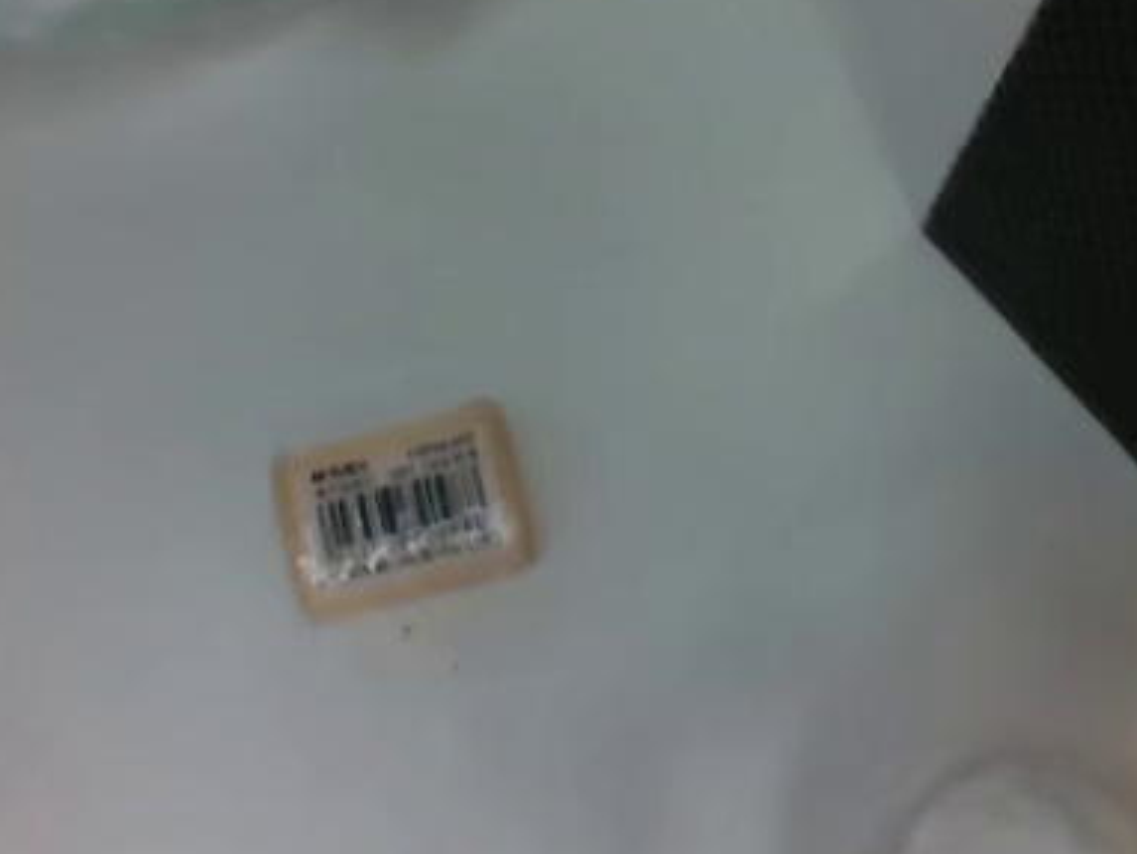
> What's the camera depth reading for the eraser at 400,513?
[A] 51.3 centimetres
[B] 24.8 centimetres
B
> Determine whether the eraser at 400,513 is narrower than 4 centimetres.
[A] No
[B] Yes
B
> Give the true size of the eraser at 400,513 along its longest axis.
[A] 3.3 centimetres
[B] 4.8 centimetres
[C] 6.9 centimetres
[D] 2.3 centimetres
A
